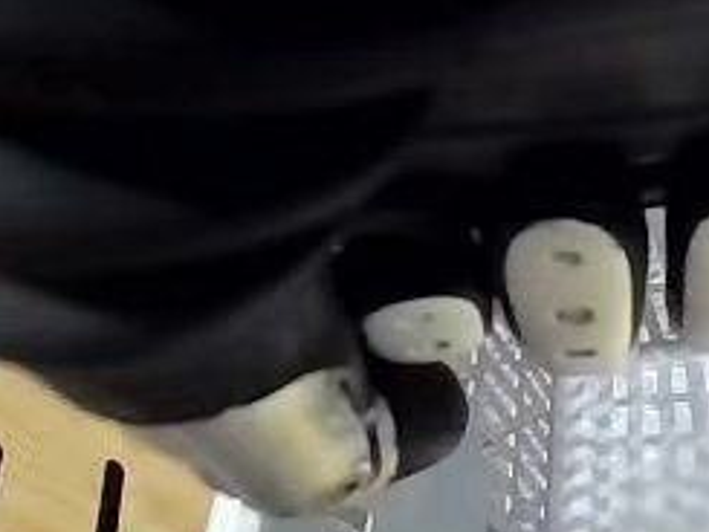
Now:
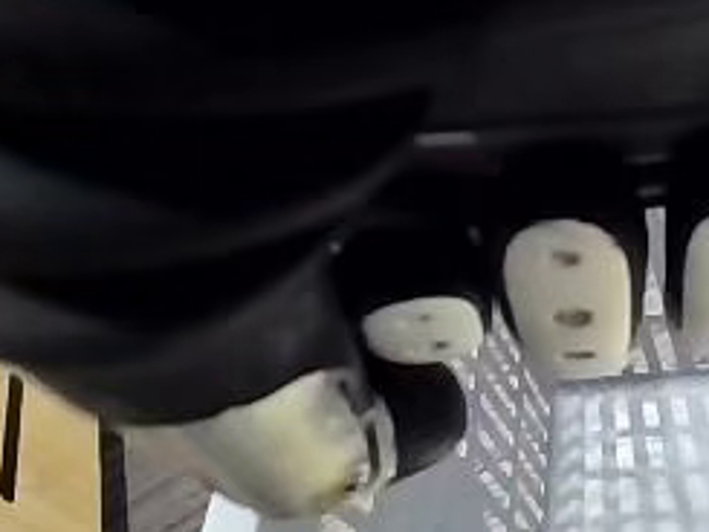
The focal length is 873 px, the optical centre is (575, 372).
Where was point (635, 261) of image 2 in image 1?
on the gripper
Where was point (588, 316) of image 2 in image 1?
on the gripper
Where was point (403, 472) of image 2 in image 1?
on the gripper
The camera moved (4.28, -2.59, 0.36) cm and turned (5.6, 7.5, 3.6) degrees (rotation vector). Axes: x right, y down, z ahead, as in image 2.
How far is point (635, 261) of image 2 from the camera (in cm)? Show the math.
Same point in image 1: it moves with the camera, so can't triangulate
Estimated depth ≈ 8.4 cm
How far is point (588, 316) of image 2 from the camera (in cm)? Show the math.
Same point in image 1: it moves with the camera, so can't triangulate
Estimated depth ≈ 9.0 cm
